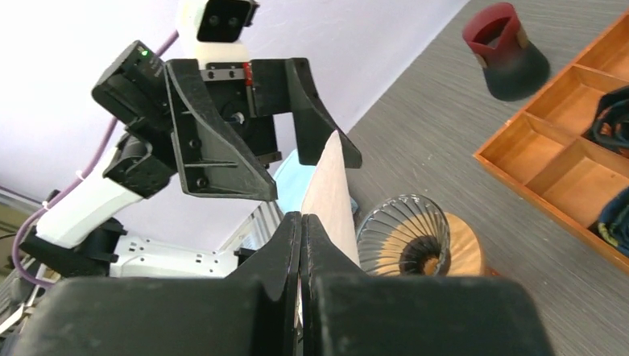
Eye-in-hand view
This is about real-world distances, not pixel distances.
* **d(point 217,12, point 399,173):** 47 cm
* **distance from point 74,109 to point 617,254:** 87 cm
* **point 438,112–point 577,269 distance:** 36 cm
